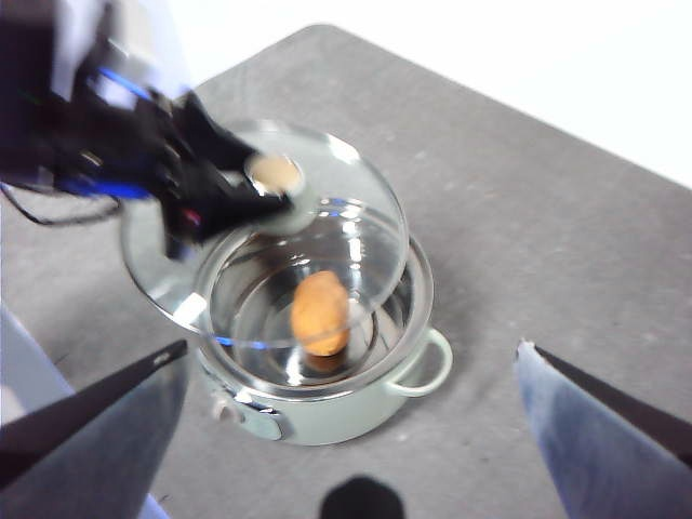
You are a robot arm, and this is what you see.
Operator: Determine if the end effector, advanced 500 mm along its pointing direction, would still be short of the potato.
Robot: no
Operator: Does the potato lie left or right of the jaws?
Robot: left
